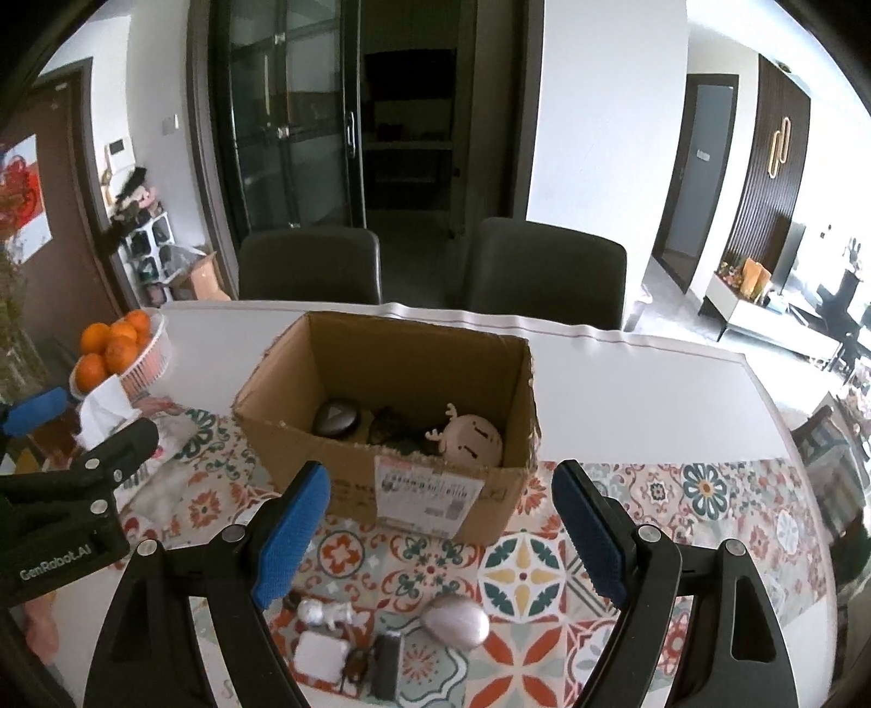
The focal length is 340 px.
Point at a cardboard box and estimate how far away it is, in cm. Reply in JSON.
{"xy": [409, 367], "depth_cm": 34.6}
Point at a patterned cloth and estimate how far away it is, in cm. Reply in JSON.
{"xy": [551, 628], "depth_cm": 23.9}
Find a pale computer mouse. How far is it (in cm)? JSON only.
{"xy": [455, 620], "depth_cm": 22.9}
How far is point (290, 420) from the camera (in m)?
0.325
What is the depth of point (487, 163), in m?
1.253
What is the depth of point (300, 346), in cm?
33.1
